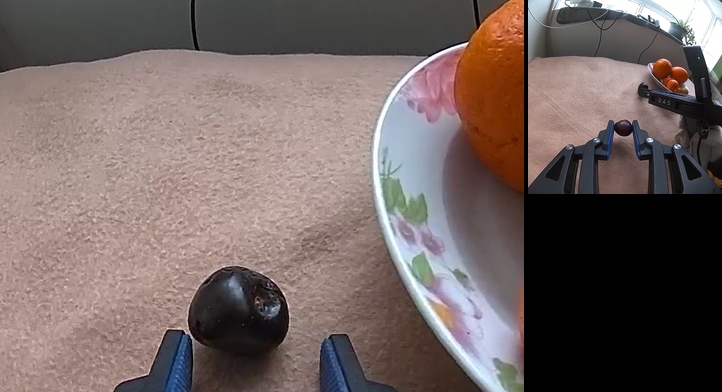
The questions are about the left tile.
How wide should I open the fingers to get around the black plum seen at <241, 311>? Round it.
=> approximately 1 in
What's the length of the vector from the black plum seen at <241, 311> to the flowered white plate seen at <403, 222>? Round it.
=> approximately 2 in
